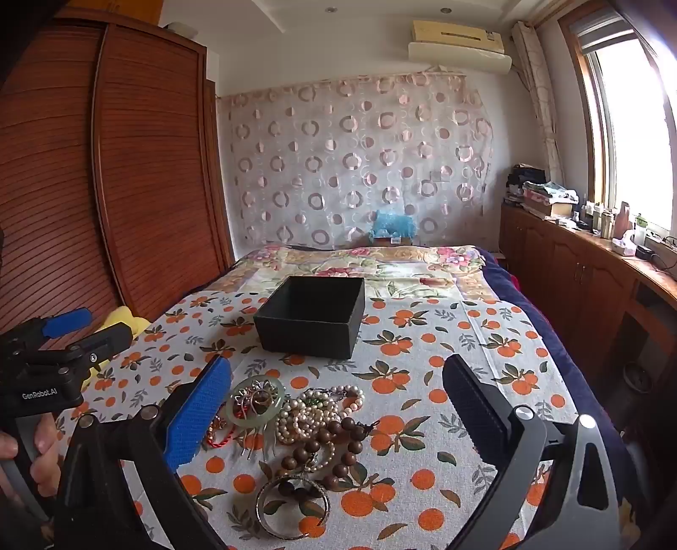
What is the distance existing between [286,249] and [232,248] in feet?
3.662

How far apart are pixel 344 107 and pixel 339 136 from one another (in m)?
0.258

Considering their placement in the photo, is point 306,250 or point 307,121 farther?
point 307,121

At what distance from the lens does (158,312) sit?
94.0 centimetres

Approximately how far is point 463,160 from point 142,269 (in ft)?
7.394

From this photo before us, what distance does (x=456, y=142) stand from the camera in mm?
1718

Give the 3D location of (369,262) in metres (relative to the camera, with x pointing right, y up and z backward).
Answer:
(0.172, 0.123, -1.398)

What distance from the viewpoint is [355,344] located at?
0.349 m

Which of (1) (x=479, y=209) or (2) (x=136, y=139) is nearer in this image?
(2) (x=136, y=139)

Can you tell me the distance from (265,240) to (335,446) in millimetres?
2326

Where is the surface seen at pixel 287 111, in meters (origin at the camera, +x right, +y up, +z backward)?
(-0.418, 1.477, -1.830)

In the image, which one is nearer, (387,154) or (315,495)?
(315,495)

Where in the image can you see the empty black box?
[311, 315]

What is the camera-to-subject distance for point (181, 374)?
30.4cm

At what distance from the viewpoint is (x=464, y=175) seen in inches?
71.61

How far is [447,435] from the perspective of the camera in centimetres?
20.5

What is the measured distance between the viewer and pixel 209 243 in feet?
4.304

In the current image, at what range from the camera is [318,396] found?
0.255 m
